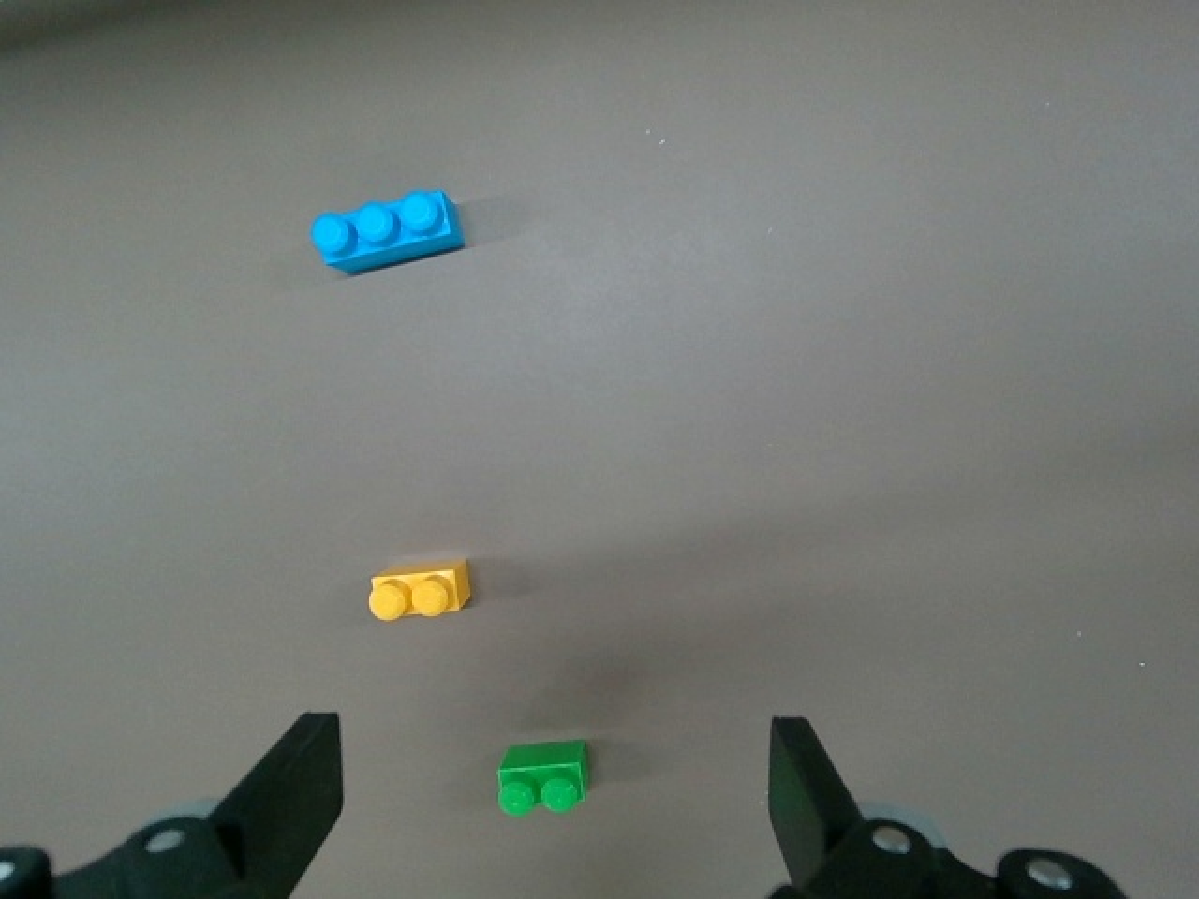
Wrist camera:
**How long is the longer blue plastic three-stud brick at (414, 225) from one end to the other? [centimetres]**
9.8

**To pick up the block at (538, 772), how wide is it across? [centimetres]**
6.4

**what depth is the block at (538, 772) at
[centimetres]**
53.3

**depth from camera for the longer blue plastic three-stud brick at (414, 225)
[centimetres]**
49.7

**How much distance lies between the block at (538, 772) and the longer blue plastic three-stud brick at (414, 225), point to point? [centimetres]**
40.1

